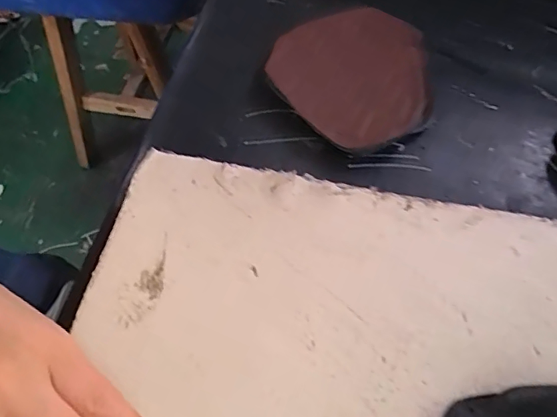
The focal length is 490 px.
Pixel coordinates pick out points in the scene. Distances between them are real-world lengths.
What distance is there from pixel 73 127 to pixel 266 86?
86.5cm

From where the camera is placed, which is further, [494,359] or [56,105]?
[56,105]

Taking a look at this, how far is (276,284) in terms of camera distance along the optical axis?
228 mm

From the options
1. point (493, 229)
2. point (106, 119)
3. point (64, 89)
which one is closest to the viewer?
point (493, 229)

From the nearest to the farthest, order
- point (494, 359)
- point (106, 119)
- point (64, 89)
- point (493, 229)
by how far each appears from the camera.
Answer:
1. point (494, 359)
2. point (493, 229)
3. point (64, 89)
4. point (106, 119)

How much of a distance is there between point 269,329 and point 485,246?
0.111 m

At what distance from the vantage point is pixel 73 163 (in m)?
1.184

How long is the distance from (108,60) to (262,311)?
4.403 feet

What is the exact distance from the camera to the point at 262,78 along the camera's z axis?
0.304 m

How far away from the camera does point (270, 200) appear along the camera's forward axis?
0.809 feet

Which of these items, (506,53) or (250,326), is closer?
(250,326)

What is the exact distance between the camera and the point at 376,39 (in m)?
0.311

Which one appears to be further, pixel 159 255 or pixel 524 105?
pixel 524 105

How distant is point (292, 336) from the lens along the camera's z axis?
0.216 m

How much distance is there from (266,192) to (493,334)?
4.79 inches

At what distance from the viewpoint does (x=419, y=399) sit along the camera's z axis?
0.204 m

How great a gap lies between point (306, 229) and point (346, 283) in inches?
1.27

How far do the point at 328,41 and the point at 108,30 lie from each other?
4.200 ft

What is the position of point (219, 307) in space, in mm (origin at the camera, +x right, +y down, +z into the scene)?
(-27, 44, 222)

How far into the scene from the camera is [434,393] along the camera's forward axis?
8.08 inches

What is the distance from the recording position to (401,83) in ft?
0.957

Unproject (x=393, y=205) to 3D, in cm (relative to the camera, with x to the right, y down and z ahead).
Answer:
(5.8, -0.2, 24.7)

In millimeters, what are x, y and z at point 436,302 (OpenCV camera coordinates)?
(71, 42, 224)
